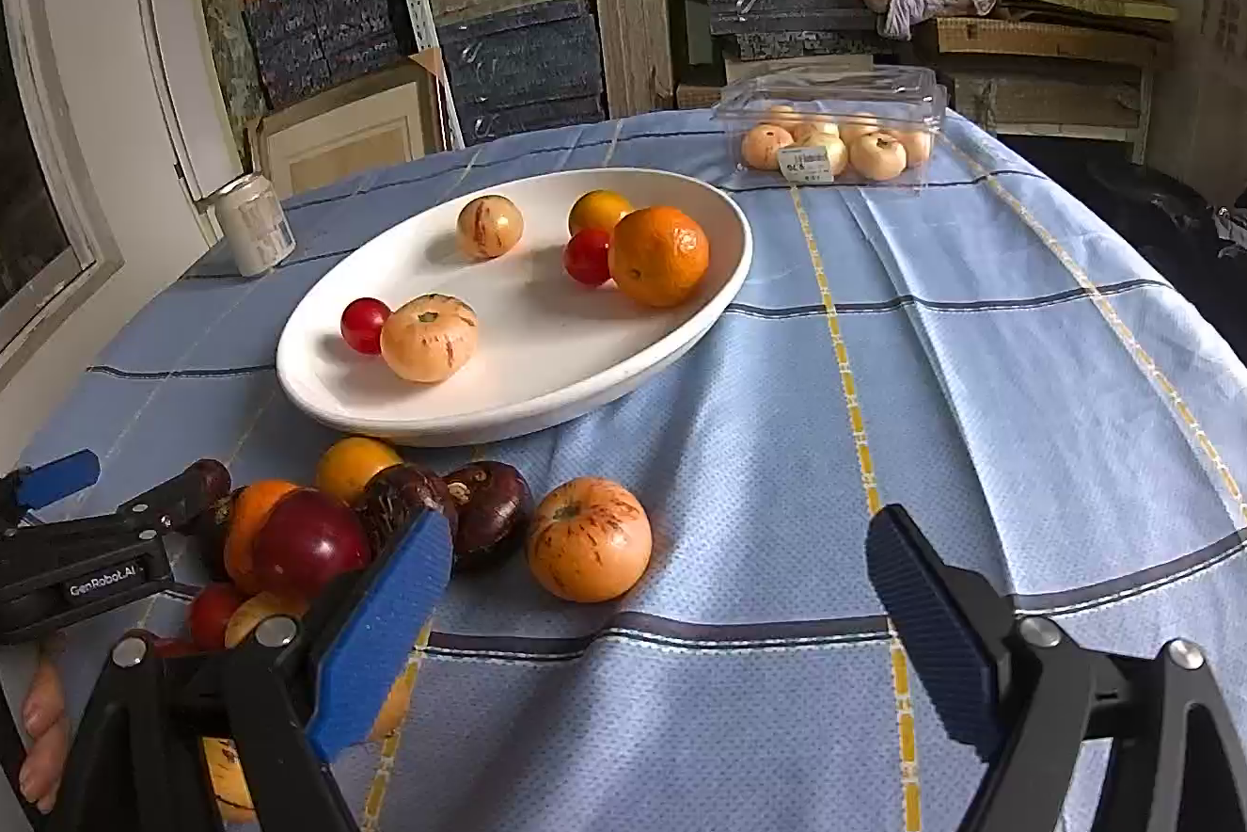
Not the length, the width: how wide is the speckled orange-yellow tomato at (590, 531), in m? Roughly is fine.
0.04 m

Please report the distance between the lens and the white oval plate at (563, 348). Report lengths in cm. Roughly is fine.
It's about 27 cm away.

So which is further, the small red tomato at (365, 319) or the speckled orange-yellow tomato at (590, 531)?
It's the small red tomato.

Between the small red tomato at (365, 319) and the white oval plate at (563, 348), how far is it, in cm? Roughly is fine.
About 11 cm apart.

